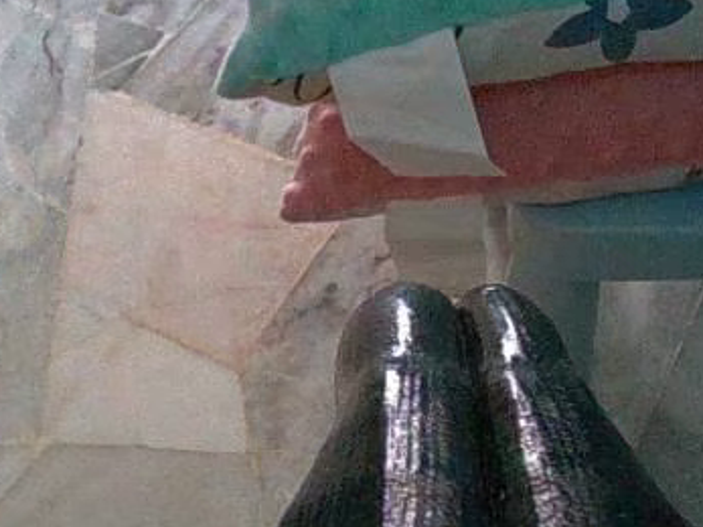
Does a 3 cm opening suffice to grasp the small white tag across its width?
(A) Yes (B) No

(B) No

